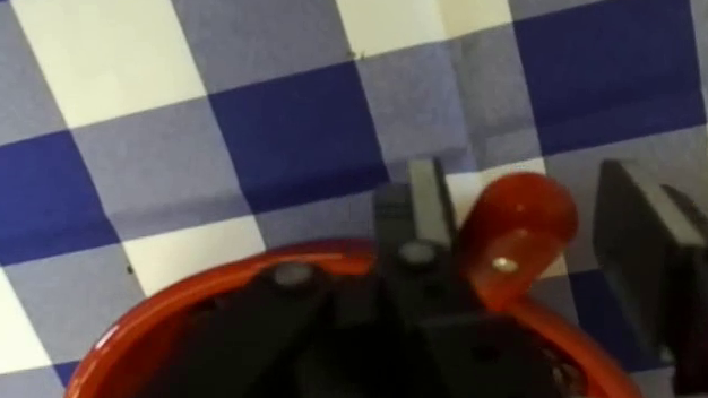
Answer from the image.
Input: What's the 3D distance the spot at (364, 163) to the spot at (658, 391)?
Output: 0.121 m
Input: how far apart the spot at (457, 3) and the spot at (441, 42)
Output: 0.012 m
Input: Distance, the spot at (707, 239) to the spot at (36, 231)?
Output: 0.209 m
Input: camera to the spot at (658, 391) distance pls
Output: 0.269 m
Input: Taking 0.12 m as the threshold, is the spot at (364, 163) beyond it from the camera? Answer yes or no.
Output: yes
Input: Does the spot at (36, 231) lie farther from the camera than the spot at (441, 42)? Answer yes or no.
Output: yes
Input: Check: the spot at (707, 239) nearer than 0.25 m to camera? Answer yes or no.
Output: yes
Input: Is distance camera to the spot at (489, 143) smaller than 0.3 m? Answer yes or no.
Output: yes
